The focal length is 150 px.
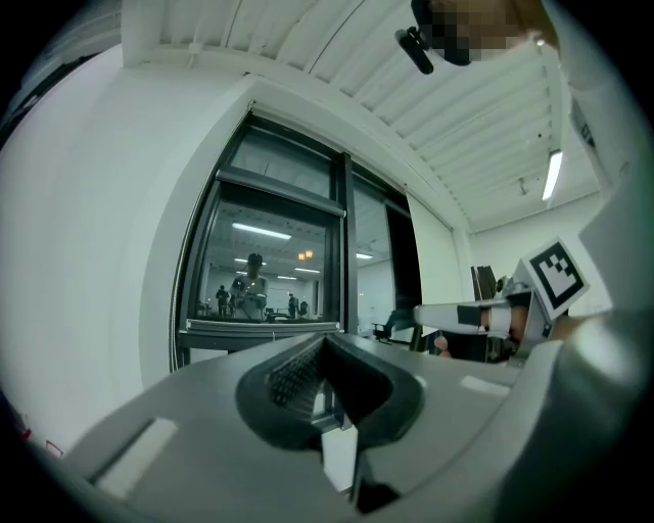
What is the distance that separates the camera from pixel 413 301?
4.883 ft

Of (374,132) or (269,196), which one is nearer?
(269,196)

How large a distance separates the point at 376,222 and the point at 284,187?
0.976 metres

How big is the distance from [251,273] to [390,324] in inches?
48.79

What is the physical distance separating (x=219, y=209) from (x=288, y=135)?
832 mm

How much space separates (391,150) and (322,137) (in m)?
0.661

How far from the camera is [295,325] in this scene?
70.0 centimetres

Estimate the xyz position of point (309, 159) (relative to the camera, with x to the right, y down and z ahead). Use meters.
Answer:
(-0.132, -0.846, 1.165)

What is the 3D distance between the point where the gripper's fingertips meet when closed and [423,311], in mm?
102

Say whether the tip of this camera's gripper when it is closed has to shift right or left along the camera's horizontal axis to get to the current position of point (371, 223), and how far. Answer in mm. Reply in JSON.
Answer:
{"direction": "right", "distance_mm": 428}

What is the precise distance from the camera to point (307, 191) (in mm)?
853

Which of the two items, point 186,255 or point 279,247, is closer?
point 186,255

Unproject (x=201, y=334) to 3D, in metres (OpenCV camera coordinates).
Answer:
(-0.481, 0.292, 0.475)

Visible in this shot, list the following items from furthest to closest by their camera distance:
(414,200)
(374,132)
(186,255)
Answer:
(414,200) > (374,132) > (186,255)

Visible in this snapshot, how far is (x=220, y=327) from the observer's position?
0.523 metres

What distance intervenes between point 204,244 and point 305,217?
1.834ft

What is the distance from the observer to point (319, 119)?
2.979 ft

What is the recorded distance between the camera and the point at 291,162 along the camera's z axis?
1074 millimetres

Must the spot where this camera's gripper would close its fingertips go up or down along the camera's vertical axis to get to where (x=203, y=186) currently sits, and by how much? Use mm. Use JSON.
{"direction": "up", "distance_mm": 387}

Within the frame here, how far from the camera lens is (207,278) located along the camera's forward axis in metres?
0.585

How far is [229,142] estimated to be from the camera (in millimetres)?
666

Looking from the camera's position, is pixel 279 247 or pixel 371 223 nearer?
pixel 279 247

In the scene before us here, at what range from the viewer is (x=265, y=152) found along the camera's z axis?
969 millimetres

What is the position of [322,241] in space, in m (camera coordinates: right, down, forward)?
(-0.015, -0.115, 0.955)

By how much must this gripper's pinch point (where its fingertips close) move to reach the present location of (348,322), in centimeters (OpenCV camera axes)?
(12.2, 28.3, 68.3)

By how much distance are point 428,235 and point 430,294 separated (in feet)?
2.359

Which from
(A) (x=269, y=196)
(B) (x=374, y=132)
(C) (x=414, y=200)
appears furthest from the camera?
(C) (x=414, y=200)
